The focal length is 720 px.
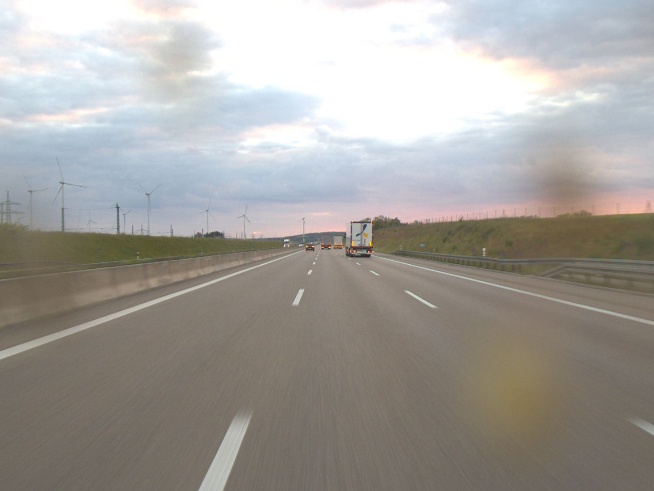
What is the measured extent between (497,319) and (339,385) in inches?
313

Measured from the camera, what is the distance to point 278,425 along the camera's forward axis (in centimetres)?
606

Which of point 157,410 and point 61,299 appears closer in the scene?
point 157,410

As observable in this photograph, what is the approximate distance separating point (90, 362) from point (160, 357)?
0.92 meters

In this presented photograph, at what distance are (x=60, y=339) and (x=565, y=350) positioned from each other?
25.7 ft

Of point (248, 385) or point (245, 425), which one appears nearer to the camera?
point (245, 425)

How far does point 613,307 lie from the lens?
698 inches

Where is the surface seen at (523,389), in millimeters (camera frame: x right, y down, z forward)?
(2069, 1439, 7583)

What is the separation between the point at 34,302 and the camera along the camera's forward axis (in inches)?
549

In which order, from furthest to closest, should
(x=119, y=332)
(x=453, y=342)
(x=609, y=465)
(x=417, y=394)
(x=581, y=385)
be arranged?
(x=119, y=332)
(x=453, y=342)
(x=581, y=385)
(x=417, y=394)
(x=609, y=465)

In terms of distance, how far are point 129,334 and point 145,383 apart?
4450mm

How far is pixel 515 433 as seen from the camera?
19.3ft

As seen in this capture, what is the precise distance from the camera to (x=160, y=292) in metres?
22.3

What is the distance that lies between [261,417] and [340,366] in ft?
9.08

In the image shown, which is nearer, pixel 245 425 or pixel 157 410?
pixel 245 425

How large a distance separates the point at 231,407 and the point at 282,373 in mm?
1762

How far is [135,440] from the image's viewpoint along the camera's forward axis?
5.55 m

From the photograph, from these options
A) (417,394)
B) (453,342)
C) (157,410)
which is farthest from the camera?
(453,342)

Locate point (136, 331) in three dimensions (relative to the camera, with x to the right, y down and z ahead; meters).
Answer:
(-3.29, 1.42, 12.48)

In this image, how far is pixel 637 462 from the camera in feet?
16.8

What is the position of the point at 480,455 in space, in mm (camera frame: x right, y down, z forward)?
(1118, 1452, 5262)

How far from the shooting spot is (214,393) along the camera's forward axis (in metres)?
7.39

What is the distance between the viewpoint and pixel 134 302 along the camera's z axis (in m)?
18.7
